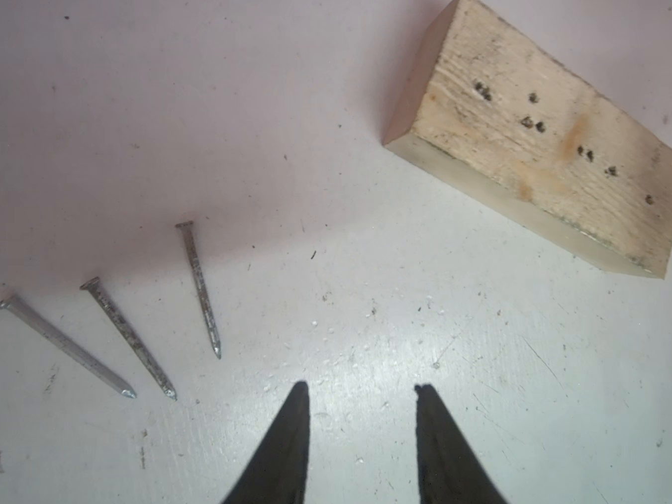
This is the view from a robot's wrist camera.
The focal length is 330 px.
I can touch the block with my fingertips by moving four inches right, one inch up and five inches forward.
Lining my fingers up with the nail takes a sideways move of three inches left.
